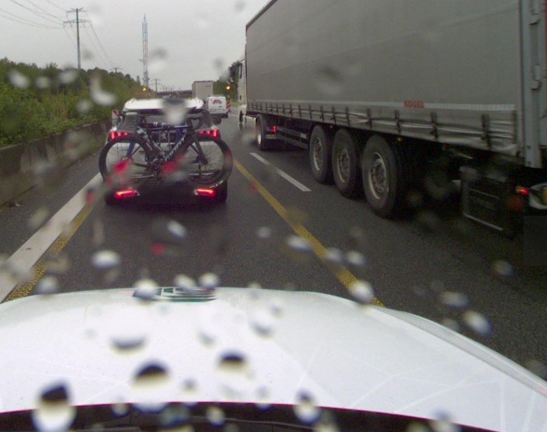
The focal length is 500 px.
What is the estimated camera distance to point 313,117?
930cm

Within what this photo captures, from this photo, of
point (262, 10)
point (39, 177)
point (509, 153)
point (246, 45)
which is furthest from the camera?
point (246, 45)

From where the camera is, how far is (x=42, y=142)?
30.4 feet

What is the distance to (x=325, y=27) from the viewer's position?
8115 millimetres

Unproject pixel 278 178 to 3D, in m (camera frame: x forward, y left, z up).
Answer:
(9.82, -0.04, 0.71)

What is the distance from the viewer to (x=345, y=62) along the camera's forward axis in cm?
738

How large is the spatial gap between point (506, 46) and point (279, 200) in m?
4.26

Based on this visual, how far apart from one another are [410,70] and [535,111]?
6.09ft

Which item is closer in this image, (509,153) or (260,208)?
(509,153)

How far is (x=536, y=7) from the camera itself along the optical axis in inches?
141

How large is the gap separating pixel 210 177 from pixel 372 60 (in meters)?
2.48

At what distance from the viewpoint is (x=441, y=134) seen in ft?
16.9

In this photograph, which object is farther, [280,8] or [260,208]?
[280,8]

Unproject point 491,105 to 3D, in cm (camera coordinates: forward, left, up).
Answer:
(433, -169, 89)

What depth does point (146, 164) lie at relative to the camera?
6.08m

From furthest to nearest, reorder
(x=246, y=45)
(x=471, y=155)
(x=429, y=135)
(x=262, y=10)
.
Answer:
(x=246, y=45) → (x=262, y=10) → (x=429, y=135) → (x=471, y=155)

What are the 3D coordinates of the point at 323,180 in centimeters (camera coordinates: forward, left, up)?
(909, -81, 63)

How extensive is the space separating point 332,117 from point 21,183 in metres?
5.18

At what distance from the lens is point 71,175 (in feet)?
32.2

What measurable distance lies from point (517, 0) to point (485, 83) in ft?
2.30

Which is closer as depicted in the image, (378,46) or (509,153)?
(509,153)

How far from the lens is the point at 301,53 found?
9660 mm

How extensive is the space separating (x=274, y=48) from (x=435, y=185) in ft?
22.5
